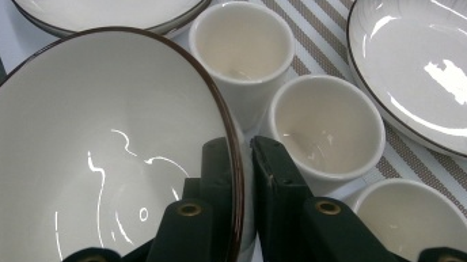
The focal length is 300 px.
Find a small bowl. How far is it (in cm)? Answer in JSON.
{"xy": [323, 121], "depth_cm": 19.0}
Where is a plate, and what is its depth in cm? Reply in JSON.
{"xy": [424, 25], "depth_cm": 26.9}
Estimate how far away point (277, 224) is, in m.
0.08
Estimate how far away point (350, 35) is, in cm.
23.2
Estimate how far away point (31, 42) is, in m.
0.25
